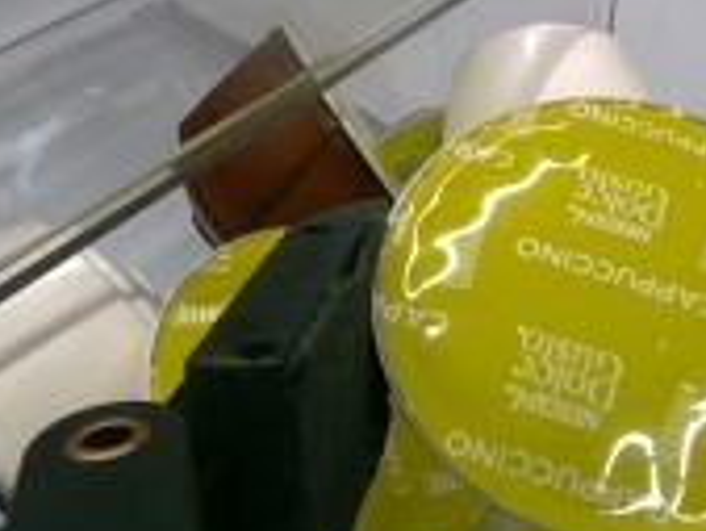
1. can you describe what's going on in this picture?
the dark gripper is reaching in among a bunch of coffee capsules, with a big yellow-green lidded one close up on the right. more yellow-green lids, some white capsule bodies and a brown capsule sit around it. a thin shiny edge cuts diagonally across the top left, over a greyish-white background.
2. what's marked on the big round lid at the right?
repeated white brand and drink-name text
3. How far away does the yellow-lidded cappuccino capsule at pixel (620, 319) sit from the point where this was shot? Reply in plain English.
Estimated at 85mm.
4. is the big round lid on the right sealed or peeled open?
sealed
